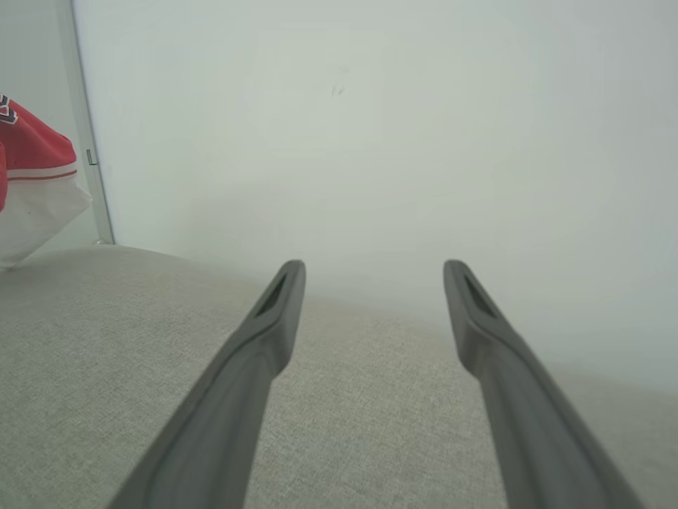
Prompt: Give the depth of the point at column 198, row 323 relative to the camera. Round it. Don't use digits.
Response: Fourteen inches

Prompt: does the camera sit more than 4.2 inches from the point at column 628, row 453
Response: Yes

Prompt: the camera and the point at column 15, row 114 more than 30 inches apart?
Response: No

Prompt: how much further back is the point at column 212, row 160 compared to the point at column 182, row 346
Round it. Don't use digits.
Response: Fifteen inches

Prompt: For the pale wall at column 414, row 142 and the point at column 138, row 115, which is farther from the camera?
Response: The point at column 138, row 115

